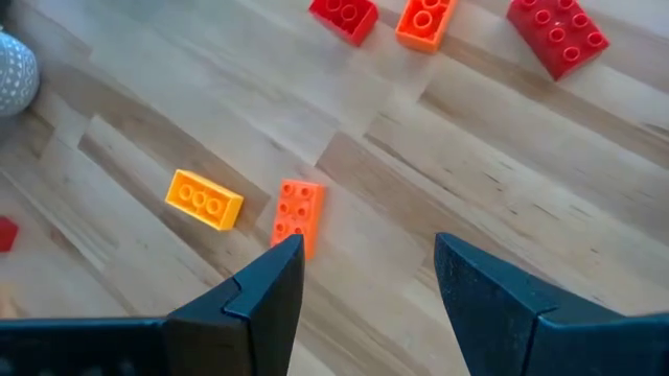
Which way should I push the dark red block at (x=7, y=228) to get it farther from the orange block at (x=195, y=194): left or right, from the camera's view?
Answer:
left
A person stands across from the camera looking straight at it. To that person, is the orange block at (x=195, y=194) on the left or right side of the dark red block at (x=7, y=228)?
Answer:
left
